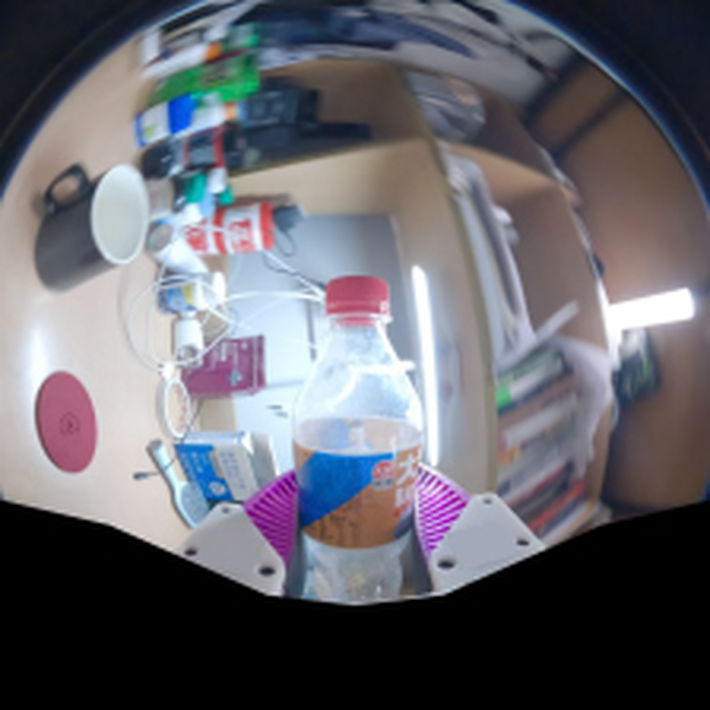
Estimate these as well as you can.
the light wooden counter at x=353, y=185 depth value ... 49.2cm.
additional distance the point at x=280, y=334 beyond the point at x=232, y=473 ... 26.2cm.
the point at x=549, y=271 camera range ... 53.2cm.
the point at x=305, y=337 camera range ... 66.5cm.
